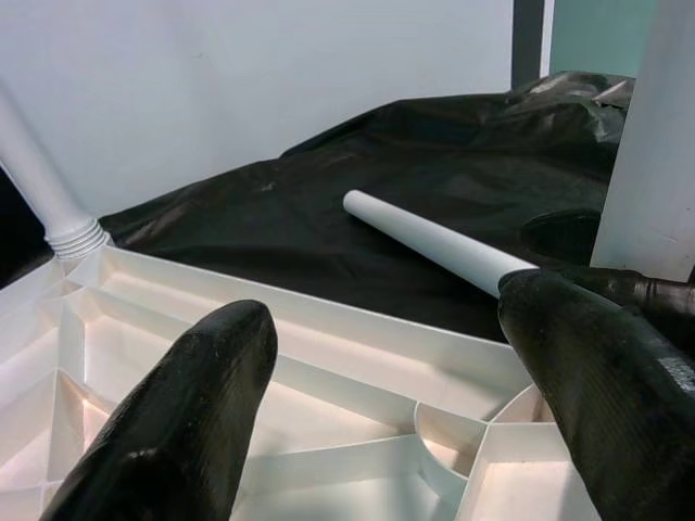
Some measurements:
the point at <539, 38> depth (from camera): 76.7 cm
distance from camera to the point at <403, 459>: 19.8 cm
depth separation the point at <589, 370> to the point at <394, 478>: 12.3 cm
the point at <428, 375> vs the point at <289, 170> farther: the point at <289, 170>
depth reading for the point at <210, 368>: 7.0 cm
